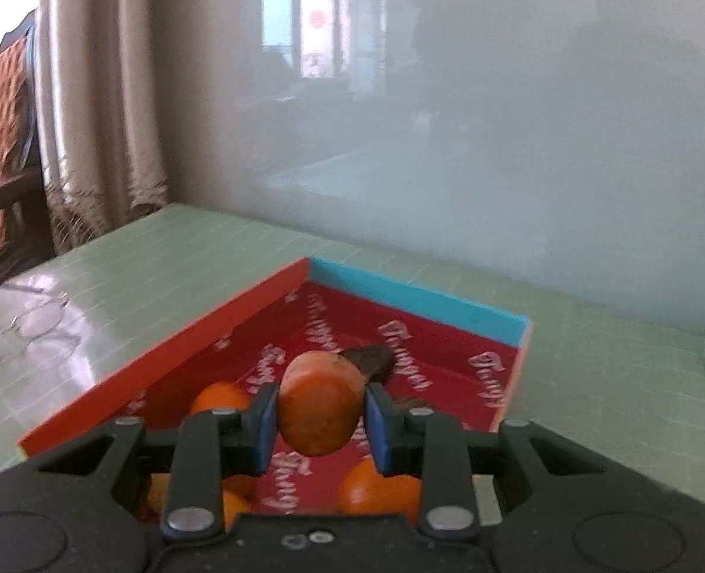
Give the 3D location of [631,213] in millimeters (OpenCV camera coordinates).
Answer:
(268, -69, 356)

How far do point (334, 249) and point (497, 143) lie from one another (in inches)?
8.08

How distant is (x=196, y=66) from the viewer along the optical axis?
0.552 metres

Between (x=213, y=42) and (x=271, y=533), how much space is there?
2.047 ft

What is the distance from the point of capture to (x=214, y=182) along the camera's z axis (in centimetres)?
61.7

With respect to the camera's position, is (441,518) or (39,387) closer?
(441,518)

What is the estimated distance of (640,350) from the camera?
319mm

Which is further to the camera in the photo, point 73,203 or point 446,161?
point 73,203

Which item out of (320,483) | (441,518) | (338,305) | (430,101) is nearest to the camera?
(441,518)

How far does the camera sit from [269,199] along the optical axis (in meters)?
0.575

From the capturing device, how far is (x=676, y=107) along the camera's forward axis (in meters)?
0.294

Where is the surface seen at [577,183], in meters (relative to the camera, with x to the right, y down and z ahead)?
(0.217, -0.098, 0.375)

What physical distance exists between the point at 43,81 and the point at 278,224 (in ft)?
1.447

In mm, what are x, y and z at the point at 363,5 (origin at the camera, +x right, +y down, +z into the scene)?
(17, -305, 408)

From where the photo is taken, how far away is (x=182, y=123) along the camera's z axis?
1.988ft

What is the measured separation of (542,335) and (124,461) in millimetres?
340

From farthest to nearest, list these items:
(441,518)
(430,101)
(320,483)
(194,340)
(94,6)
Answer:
1. (94,6)
2. (430,101)
3. (194,340)
4. (320,483)
5. (441,518)

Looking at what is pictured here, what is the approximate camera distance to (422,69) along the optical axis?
0.410 metres

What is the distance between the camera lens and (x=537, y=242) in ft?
1.373

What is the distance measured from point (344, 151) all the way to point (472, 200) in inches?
6.24

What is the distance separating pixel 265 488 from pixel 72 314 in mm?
258

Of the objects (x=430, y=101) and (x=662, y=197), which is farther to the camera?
(x=430, y=101)

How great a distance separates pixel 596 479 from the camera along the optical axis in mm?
62
